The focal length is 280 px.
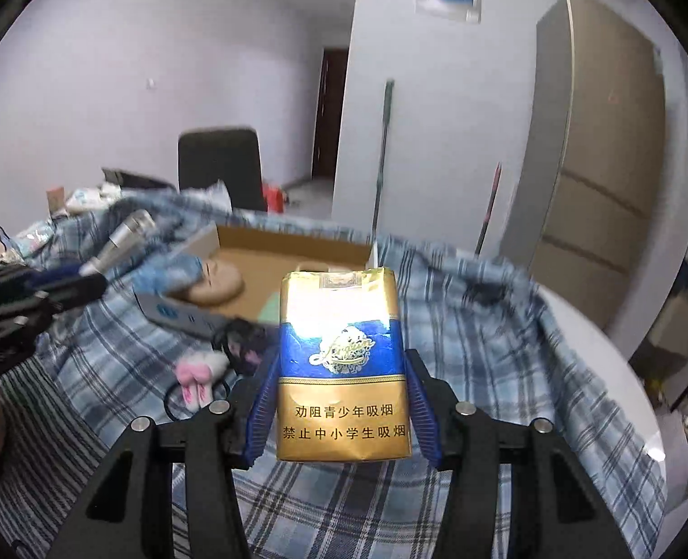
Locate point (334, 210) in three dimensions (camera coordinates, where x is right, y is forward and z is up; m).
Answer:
(-0.051, 1.514, 0.382)

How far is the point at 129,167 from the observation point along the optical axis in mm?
1277

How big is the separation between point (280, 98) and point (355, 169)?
215.2cm

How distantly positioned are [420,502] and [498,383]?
0.15 m

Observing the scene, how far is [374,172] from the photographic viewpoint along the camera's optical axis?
1.36 meters

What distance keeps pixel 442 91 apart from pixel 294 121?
8.635 ft

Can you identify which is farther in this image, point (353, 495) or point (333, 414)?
point (353, 495)

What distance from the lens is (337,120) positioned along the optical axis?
3.62 m

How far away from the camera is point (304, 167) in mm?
3837

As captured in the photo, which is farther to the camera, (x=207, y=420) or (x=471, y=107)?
(x=471, y=107)

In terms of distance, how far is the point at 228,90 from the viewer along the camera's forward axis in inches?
74.22

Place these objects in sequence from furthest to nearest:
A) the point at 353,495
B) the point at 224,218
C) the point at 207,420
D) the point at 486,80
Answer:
the point at 486,80
the point at 224,218
the point at 353,495
the point at 207,420

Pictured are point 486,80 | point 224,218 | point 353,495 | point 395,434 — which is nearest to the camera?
point 395,434

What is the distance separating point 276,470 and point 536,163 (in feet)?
4.24

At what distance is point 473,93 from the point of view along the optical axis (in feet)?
3.31

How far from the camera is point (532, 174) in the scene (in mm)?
949

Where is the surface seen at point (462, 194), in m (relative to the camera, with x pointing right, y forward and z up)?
(0.599, 1.267, 0.431)

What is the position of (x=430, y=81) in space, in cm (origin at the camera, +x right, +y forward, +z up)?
(42.1, 104.8, 96.2)

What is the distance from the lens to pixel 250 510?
0.12 metres

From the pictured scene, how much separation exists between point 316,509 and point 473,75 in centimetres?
153.8

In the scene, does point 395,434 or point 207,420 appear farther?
point 395,434

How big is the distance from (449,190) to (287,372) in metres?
1.39

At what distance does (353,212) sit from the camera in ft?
4.90
